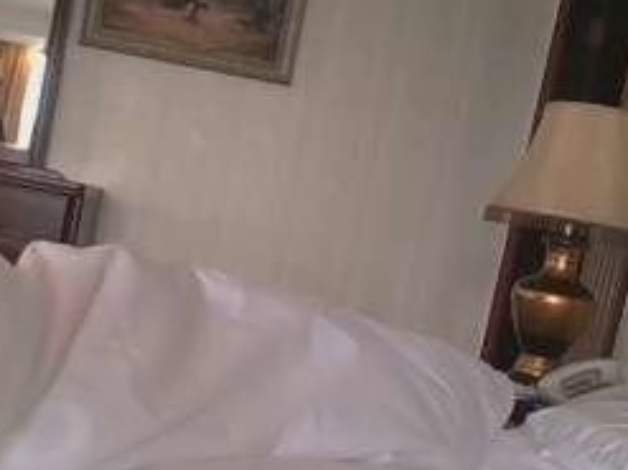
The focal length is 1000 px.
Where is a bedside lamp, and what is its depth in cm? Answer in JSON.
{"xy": [575, 181], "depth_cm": 243.1}
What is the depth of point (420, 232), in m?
3.810
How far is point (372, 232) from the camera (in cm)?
380.3
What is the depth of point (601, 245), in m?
2.840
